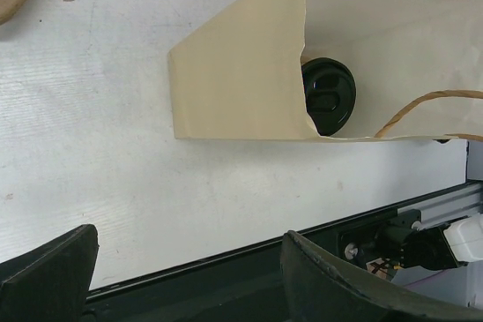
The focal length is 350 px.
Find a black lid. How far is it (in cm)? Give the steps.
Location: (329, 83)
Endpoints: (325, 58), (335, 131)
Span in the image = √((335 - 325)² + (131 - 58)²) = 74 px
Actual span ≈ 8.3 cm
Depth = focal length × actual span / span in the image = 350 × 8.3 / 74 = 39.3 cm
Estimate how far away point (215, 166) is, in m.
0.48
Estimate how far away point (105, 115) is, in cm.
41.9
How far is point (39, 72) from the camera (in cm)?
38.5
